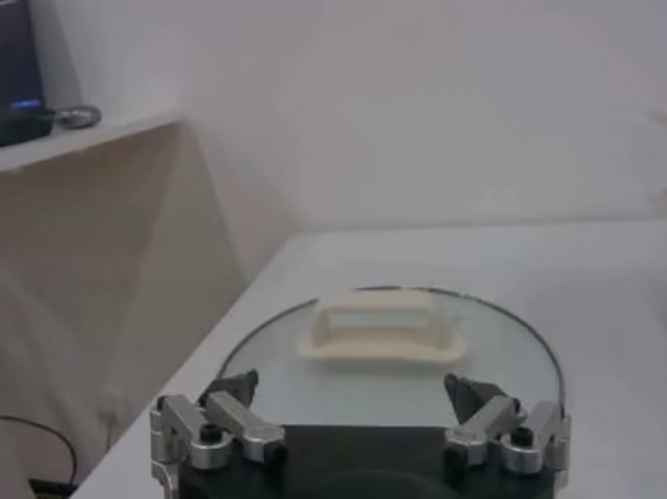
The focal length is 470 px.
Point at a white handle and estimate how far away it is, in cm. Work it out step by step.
Pixel: (372, 324)
Edge pixels: (312, 322), (450, 327)
Apparent size = √((450 - 312)² + (327 - 322)²) = 138 px
Actual size ≈ 11.0 cm
Depth = focal length · actual size / apparent size = 470 · 11.0 / 138 = 37.5 cm
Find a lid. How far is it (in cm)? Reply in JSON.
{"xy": [314, 390], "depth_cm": 37.8}
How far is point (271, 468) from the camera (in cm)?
14.8
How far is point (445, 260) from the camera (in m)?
0.576
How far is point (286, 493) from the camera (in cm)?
13.5
